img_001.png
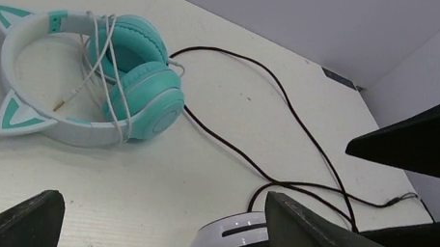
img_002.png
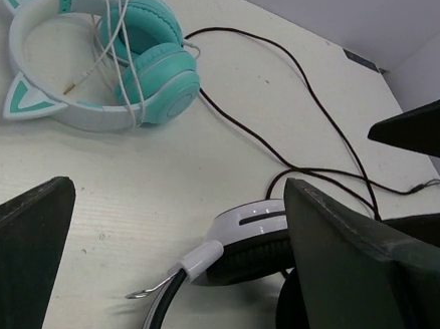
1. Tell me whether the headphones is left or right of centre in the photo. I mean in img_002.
left
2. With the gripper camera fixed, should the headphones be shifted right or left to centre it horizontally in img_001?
right
